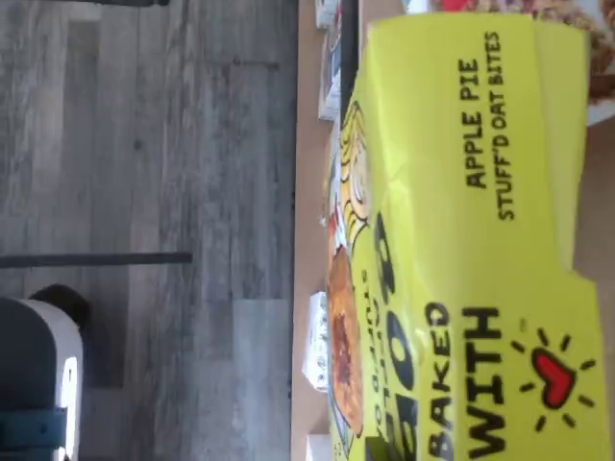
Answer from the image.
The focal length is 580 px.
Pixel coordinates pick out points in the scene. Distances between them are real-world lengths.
The straight-line distance between the spot at (111, 211) and the spot at (57, 147) is 14 centimetres.
The spot at (287, 210) lies at roughly 100 centimetres from the camera.
The 3D distance between the spot at (283, 82) and the spot at (307, 53) comes to 8 centimetres.
